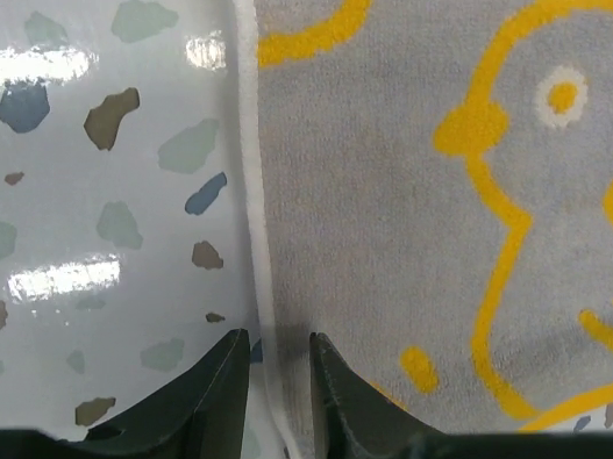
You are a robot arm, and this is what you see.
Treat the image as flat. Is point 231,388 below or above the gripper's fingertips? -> below
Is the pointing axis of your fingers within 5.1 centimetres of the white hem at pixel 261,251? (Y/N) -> Y
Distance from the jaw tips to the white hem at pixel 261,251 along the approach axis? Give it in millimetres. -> 22 millimetres
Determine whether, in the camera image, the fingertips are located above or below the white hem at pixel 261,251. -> below
